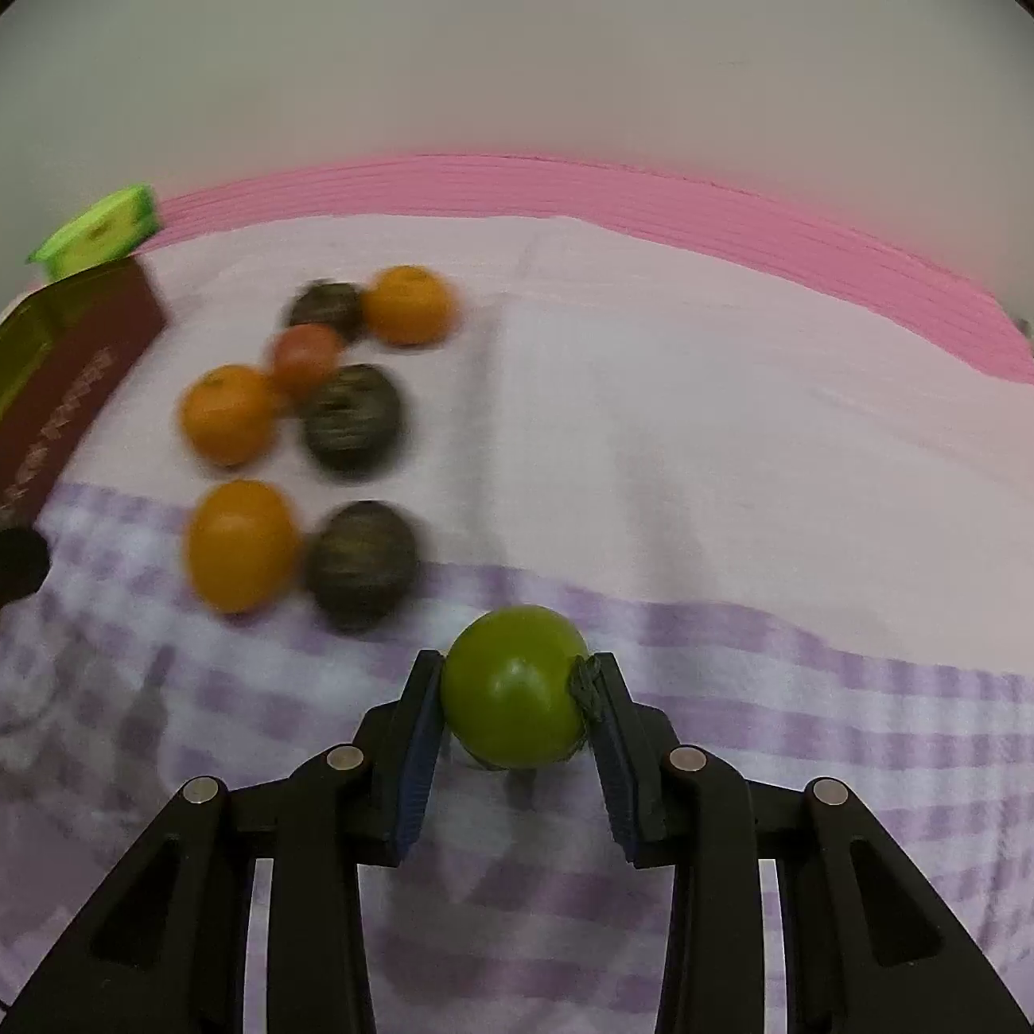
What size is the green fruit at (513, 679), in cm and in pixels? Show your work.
True size ≈ 3.5 cm
Edges: (510, 768), (516, 606)
Size in the image = √((516 − 510)² + (768 − 606)²) = 162 px
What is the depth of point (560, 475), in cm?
15.7
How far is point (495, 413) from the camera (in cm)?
16.3
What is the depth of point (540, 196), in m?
0.28
